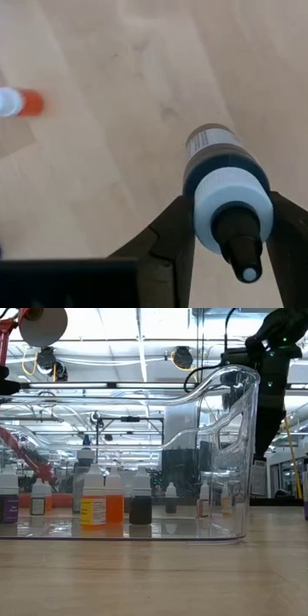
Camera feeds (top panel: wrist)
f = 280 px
distance from camera to the dark bottle near (223, 175): 9 cm
the point at (300, 172) camera distance: 20 cm
the point at (4, 295) depth estimate: 4 cm
the point at (84, 18) z distance from camera: 21 cm
depth at the point at (169, 180): 22 cm
camera-to-point at (234, 94) distance: 20 cm
